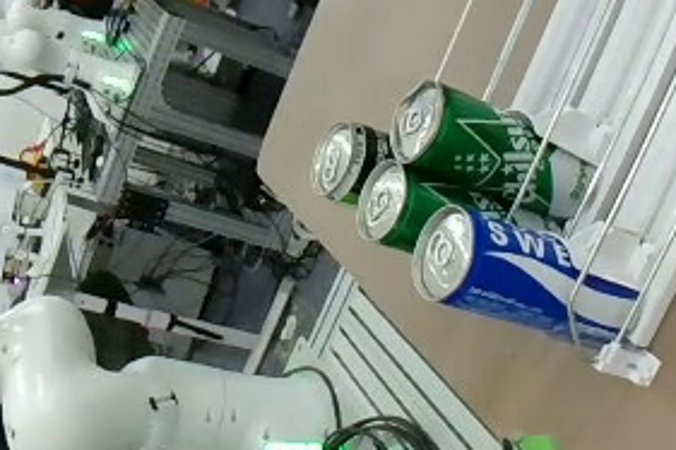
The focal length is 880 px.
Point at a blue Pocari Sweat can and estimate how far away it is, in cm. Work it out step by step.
Pixel: (482, 265)
Edges: (511, 321), (537, 231)
Size in pixels = √((537 − 511)² + (321 − 231)²) = 94 px
Physical size ≈ 5.0 cm
Distance = focal length × physical size / size in pixels = 880 × 5.0 / 94 = 46.8 cm
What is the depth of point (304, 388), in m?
1.073
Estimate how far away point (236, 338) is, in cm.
303.1
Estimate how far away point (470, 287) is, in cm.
43.7
